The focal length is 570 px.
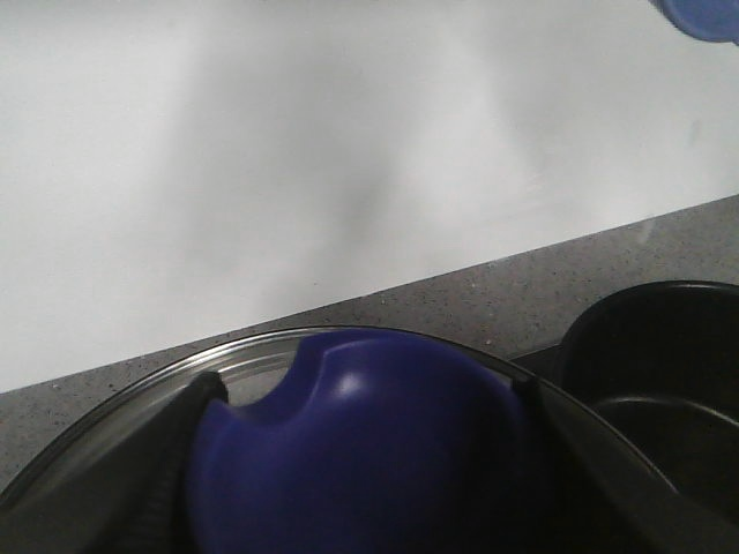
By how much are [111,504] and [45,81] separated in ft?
0.893

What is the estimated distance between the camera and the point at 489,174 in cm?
43.8

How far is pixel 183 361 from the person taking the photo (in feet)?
0.623

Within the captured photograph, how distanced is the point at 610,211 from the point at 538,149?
13.5 cm

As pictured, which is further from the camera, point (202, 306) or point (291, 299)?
point (291, 299)

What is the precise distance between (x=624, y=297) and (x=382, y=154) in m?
0.180

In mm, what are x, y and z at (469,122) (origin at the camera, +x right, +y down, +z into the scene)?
(69, -91, 398)

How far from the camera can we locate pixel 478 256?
499mm

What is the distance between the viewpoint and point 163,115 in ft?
1.017

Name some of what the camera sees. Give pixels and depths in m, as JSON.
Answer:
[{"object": "blue knob", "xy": [359, 451], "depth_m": 0.109}]

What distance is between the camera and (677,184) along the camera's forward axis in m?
0.547

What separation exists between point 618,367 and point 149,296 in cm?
29.3

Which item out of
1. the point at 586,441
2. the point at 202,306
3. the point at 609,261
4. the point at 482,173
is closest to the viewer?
the point at 586,441

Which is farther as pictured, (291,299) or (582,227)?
(582,227)

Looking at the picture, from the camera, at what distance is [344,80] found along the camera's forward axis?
13.37 inches

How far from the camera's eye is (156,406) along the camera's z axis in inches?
7.07

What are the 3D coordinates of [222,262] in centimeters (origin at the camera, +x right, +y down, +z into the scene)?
(-10.1, 0.6, 38.8)

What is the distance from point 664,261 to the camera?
0.516 m
